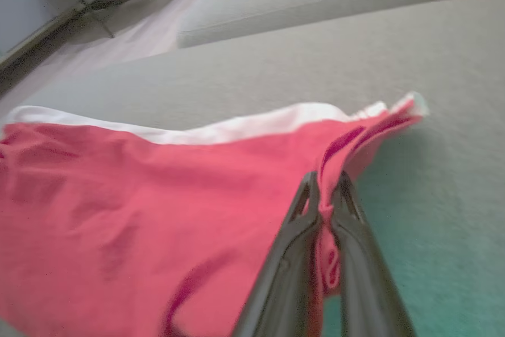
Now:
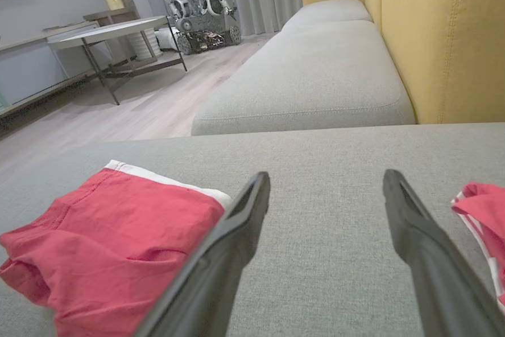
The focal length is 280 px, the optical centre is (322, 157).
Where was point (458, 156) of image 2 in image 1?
out of view
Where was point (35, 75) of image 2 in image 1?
[21, 17]
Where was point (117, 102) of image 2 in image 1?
[111, 35]
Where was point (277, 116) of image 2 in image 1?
[275, 15]
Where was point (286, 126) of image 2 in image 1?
[289, 27]
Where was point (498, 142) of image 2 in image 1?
out of view
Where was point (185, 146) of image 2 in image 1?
[159, 62]
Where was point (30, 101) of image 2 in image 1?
[24, 46]
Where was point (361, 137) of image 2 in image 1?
[391, 18]
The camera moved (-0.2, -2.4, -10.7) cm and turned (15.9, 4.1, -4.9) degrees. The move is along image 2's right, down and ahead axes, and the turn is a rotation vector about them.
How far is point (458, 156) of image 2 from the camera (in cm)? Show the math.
Match in image 1: out of view, so can't triangulate
Estimated depth ≈ 36.3 cm
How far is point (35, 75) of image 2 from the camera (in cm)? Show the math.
Match in image 1: (21, 17)
Lens distortion: too large to triangulate
Estimated depth ≈ 190.7 cm
